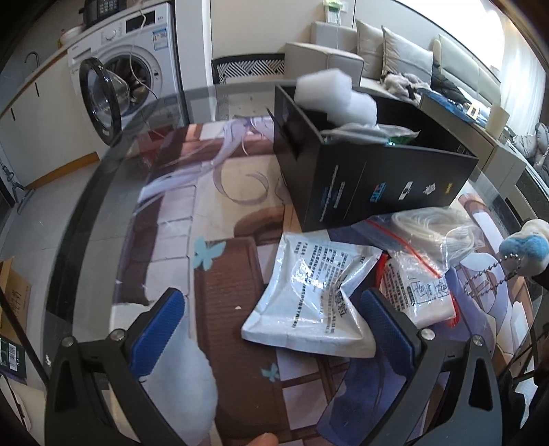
What distance separates the point at (123, 110) from the camera?
Answer: Approx. 67.0 cm
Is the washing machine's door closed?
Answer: No, the round door is swung open.
Find the depth of the point at pixel (418, 292).
Answer: Approx. 9.9 cm
What's the depth of the point at (213, 147) in this frame?
Answer: Approx. 22.7 cm
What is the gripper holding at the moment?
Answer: The gripper doesn't appear to be holding anything; its fingers are open near a silvery-white packet on the table.
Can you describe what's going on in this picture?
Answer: A gripper with dark, rounded fingertips reaches over a glossy table with a patchwork-like pattern, where shiny packets lie beside a black open box with more items in it. Behind the table are a washing machine, white cabinets and a seating area with cushions.
